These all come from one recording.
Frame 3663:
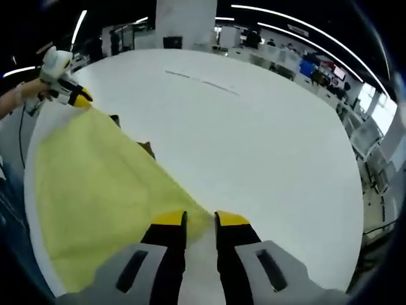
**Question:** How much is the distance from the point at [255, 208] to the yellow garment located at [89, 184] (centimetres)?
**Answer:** 20.1

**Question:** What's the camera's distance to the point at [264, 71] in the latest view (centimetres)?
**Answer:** 61.7

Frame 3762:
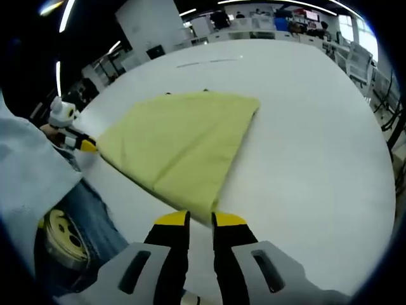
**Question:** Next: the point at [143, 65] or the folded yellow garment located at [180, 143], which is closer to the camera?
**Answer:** folded yellow garment located at [180, 143]

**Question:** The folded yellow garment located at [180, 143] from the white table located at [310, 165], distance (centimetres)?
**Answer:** 17.9

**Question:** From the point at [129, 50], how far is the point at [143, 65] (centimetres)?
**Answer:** 243.3

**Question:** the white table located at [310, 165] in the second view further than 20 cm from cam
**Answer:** no

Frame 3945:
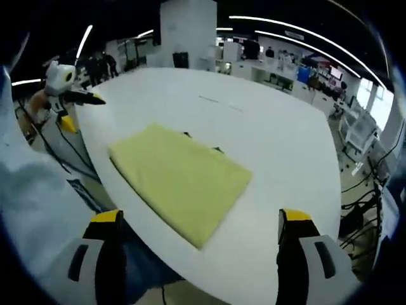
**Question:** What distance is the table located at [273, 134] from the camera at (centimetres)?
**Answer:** 43.1

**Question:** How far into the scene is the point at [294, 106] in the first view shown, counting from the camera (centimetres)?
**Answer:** 32.5

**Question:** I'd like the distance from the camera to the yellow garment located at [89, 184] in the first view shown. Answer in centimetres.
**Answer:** 12.3

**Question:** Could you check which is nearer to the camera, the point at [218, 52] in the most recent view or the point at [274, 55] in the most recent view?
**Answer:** point at [218, 52] in the most recent view

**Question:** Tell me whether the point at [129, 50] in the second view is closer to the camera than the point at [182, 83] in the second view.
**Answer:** no

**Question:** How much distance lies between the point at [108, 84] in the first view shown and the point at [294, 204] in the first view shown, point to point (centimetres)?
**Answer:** 58.6

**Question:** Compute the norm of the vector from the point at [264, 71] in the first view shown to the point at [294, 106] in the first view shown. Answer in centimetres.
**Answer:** 45.4

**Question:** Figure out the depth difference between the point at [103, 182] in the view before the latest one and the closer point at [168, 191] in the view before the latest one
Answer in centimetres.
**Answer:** 6.0

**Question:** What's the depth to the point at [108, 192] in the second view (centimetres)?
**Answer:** 19.1

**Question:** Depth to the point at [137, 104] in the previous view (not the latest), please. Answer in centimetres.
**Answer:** 37.1

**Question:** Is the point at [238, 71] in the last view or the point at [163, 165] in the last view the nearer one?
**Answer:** point at [163, 165] in the last view

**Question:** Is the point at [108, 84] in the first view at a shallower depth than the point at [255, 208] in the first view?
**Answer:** no

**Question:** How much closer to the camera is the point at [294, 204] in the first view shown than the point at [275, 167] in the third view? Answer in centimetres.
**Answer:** 19.5

